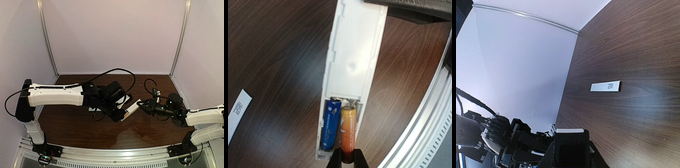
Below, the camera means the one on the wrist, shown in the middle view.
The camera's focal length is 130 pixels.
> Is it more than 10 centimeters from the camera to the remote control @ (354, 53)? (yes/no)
no
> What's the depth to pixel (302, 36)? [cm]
Depth: 23.6 centimeters.
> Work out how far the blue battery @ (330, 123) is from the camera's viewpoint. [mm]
85 millimeters.
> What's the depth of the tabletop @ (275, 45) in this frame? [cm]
That's 22.9 centimeters.
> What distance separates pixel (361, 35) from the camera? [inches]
Its depth is about 2.7 inches.
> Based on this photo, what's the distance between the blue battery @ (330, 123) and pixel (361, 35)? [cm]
My estimate is 5.7 centimeters.
